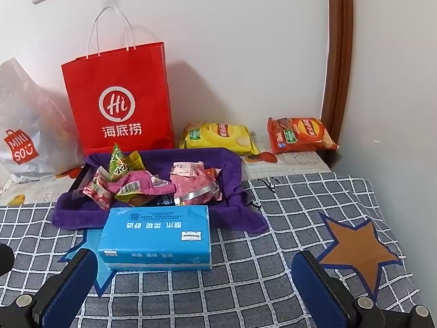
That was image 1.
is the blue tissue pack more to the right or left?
Left.
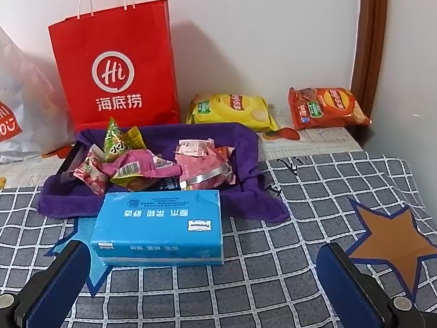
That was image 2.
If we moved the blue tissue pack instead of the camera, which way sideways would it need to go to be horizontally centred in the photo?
Right.
